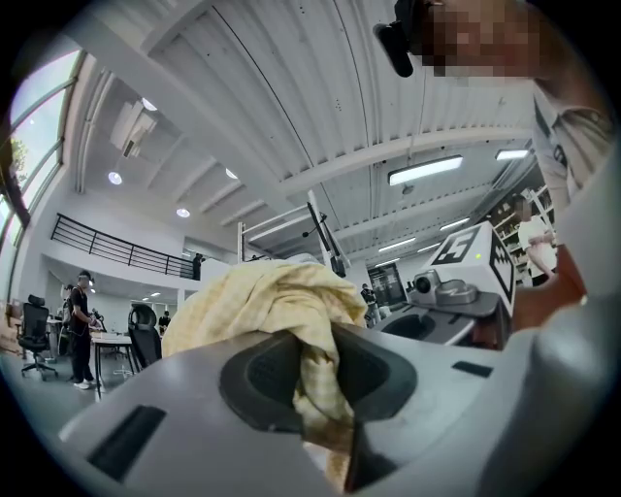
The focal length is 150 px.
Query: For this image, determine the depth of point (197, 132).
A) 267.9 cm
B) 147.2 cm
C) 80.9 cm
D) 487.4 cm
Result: C
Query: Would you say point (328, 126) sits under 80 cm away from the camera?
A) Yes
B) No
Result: B
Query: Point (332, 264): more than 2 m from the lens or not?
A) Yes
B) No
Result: B
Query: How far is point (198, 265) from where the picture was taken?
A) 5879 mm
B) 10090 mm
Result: A
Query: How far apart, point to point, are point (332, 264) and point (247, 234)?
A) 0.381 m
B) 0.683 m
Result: B
